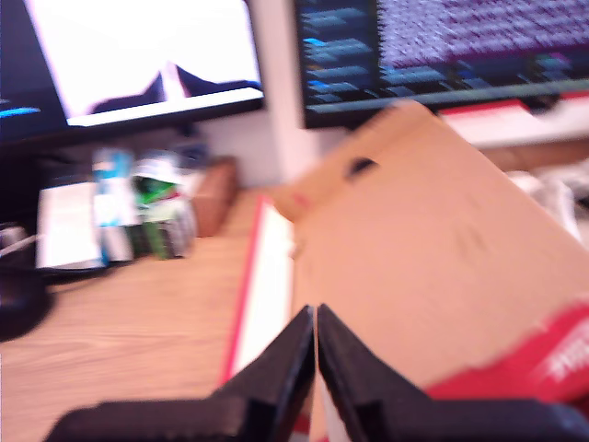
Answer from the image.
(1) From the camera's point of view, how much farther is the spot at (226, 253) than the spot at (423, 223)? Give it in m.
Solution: 0.162
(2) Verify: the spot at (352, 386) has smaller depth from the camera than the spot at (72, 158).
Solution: Yes
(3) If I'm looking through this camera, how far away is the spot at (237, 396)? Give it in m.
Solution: 0.081
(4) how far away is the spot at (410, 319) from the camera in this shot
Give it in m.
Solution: 0.245
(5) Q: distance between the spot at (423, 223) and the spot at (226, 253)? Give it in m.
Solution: 0.240
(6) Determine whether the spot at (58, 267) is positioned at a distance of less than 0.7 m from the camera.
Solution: Yes
